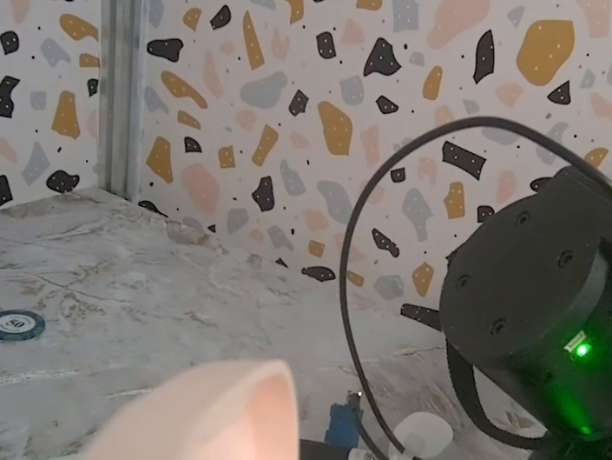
Weighing the point at (96, 389) against the point at (386, 377) for camera distance, the nearer is the point at (96, 389).
Weighing the point at (107, 39) against the point at (575, 372) for camera distance, the nearer is the point at (575, 372).
Weighing the point at (34, 6) against the point at (551, 338) for camera distance, the nearer is the point at (551, 338).
